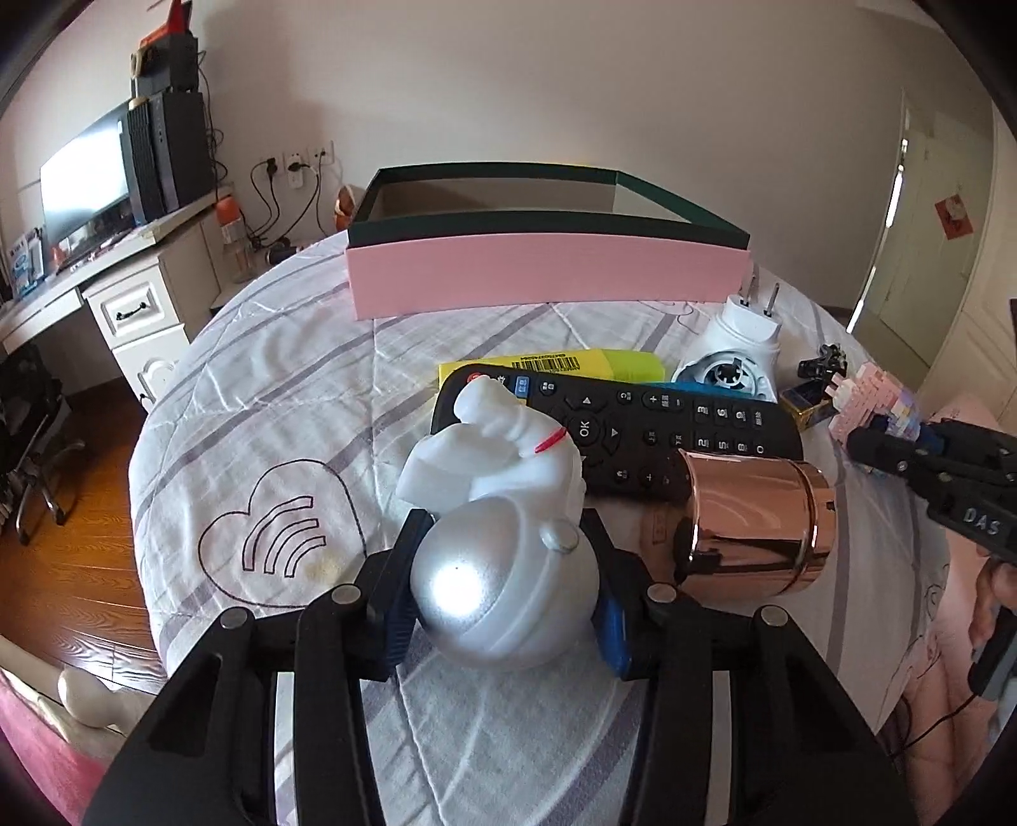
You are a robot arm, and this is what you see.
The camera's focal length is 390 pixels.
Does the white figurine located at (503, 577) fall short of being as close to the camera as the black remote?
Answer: no
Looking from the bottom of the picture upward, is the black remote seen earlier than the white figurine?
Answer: no
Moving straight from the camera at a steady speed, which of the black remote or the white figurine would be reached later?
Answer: the black remote
